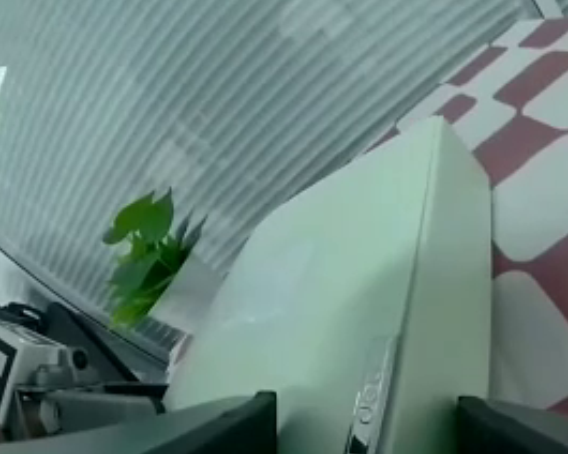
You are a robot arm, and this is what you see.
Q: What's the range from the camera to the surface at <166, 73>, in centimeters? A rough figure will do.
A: 50 centimeters.
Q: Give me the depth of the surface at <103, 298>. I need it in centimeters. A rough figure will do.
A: 76 centimeters.
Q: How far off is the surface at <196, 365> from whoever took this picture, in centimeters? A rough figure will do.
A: 18 centimeters.
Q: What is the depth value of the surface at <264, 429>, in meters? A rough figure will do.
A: 0.09 meters.
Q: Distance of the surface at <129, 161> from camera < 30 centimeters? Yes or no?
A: No.
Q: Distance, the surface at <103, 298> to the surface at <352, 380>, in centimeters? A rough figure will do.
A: 81 centimeters.
